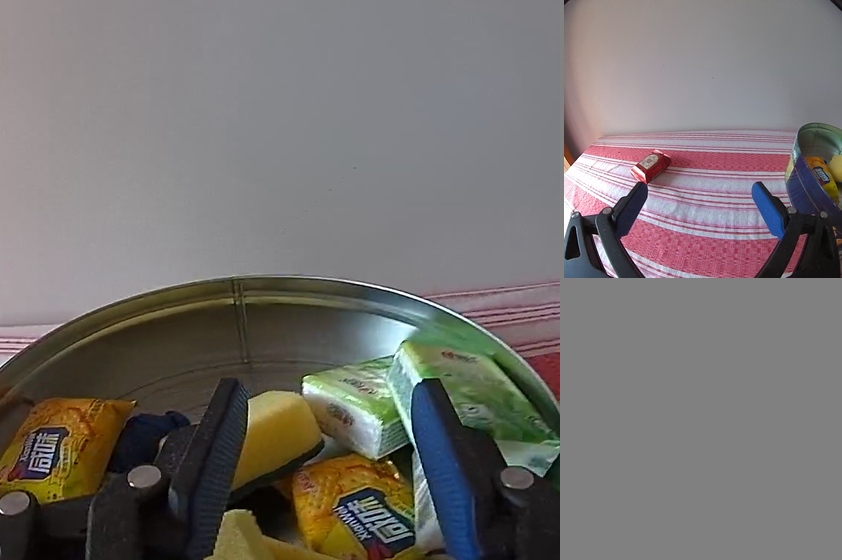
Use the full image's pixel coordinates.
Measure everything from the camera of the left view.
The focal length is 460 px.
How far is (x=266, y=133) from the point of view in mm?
321

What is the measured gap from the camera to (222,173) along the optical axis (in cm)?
33.3

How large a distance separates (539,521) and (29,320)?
1.407 ft

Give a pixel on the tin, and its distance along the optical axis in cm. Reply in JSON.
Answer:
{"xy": [240, 307], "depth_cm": 27.1}

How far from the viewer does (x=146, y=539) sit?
0.07 meters

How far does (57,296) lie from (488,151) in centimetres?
38.7

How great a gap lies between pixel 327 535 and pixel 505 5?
0.38 meters

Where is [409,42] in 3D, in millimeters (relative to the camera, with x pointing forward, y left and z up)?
(294, -92, 176)

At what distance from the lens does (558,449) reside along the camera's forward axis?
0.13 m

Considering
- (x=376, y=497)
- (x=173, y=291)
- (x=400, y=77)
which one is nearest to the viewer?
(x=376, y=497)

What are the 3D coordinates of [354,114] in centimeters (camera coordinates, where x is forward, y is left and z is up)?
(31.7, -5.3, 12.2)

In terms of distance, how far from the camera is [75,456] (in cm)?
15.4

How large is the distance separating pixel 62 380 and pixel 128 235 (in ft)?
0.53

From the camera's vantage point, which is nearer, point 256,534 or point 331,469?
point 256,534

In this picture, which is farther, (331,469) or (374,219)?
(374,219)

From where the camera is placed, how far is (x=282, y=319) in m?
0.27

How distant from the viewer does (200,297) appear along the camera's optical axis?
0.26 m

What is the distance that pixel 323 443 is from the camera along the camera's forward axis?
0.19 m
